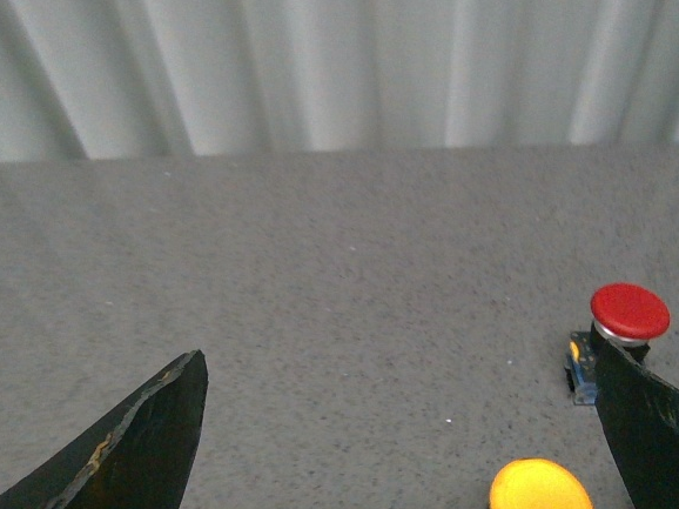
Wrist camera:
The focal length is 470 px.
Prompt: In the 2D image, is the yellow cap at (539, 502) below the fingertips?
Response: yes

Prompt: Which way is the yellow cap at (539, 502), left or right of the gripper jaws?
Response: right

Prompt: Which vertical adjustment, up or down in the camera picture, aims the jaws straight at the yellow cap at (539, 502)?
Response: down

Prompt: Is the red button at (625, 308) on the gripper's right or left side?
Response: right

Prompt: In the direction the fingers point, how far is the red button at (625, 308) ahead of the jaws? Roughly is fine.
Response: 5 inches

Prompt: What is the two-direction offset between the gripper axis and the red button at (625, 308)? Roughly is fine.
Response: right 6 inches, down 3 inches

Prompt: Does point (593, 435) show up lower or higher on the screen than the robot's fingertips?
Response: lower

